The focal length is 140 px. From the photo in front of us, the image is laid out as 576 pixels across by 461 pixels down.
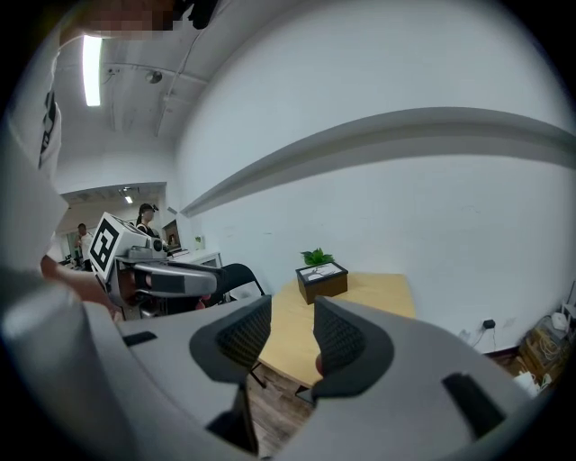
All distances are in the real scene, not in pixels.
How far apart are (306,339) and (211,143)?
1726 mm

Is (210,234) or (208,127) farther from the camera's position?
(210,234)

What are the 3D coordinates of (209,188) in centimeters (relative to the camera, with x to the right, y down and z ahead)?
(-86.3, -44.9, 129.2)

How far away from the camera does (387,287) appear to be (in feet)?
1.728

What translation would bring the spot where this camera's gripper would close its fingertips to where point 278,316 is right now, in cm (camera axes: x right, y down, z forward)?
(-4.2, 29.5, 39.4)

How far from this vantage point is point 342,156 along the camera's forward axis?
26.01 inches

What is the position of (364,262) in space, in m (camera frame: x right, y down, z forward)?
(0.418, 0.178, 0.702)

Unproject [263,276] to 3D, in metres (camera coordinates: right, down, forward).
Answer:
(-0.263, 0.445, 1.265)

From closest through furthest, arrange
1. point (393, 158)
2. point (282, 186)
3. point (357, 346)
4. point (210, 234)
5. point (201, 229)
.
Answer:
point (357, 346), point (393, 158), point (282, 186), point (210, 234), point (201, 229)

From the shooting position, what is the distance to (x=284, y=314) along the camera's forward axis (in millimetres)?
505

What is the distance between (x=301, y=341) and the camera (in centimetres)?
36.4

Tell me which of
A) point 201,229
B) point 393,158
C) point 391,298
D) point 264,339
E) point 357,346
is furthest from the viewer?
point 201,229

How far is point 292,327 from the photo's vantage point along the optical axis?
432 mm

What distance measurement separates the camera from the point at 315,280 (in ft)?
1.764

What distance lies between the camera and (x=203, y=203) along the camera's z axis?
5.821 ft

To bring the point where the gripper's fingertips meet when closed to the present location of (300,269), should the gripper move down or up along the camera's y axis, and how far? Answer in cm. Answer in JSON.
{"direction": "down", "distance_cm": 14.3}

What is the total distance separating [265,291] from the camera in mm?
1296

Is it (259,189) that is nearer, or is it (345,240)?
(345,240)

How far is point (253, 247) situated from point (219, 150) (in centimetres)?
97.6

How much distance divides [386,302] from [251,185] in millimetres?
1188

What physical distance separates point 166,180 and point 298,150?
3001 mm

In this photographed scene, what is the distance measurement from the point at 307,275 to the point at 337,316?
54.3 cm

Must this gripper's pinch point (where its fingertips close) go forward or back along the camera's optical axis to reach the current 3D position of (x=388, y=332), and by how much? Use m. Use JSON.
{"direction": "back", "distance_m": 0.058}

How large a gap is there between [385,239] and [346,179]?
1.244ft

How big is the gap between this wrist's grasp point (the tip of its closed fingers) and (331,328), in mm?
46

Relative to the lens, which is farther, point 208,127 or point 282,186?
point 208,127

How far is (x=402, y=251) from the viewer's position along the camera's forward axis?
1.883 ft
